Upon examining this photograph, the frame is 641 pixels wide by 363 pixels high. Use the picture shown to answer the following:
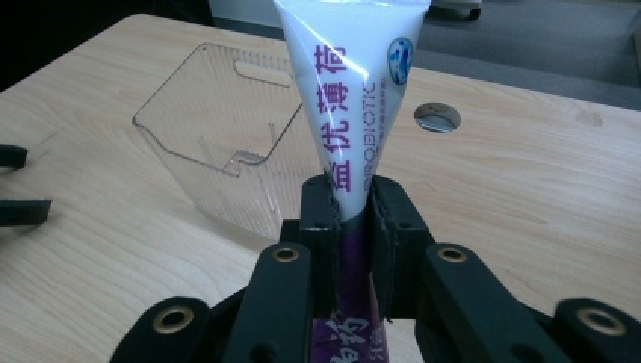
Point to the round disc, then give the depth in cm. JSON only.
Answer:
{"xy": [437, 117], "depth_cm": 36.5}

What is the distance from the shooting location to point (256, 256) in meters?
0.273

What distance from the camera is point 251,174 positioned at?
200mm

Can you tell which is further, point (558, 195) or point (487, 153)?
point (487, 153)

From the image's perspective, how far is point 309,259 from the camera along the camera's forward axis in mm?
69

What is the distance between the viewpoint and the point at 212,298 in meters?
0.253

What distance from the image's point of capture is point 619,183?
29.4 centimetres

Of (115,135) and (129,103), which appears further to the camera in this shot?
(129,103)

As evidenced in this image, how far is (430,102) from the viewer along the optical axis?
0.378m

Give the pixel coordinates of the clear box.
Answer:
(215, 142)

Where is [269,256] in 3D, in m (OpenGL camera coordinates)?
(-0.011, -0.016, -0.069)

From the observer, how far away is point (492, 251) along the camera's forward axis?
0.860 feet

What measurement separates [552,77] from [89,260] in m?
1.617

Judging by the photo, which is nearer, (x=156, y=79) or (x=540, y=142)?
(x=540, y=142)

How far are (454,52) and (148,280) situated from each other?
156.2cm

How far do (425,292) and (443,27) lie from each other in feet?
5.961

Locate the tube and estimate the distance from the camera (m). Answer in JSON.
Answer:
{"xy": [346, 114], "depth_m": 0.078}

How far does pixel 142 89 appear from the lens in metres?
0.427

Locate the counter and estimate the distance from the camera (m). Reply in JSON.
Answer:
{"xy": [545, 197], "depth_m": 0.290}

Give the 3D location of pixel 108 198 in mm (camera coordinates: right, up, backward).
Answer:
(-208, -17, -321)

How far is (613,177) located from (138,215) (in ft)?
1.445
